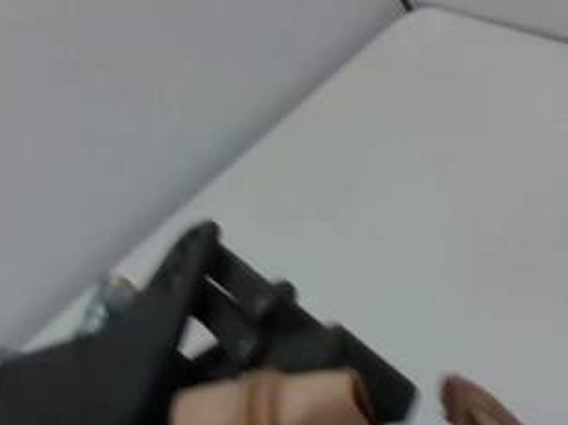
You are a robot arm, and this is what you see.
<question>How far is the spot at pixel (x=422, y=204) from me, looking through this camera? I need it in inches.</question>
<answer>about 25.8 inches</answer>
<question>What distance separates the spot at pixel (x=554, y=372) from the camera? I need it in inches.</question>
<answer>about 20.2 inches</answer>
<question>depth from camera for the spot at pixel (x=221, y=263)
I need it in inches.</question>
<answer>about 8.0 inches</answer>
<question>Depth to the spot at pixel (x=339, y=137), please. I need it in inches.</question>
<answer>about 29.7 inches</answer>
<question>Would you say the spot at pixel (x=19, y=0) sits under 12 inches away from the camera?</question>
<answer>no</answer>
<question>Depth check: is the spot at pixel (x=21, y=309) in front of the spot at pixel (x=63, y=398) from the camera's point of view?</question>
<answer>no</answer>
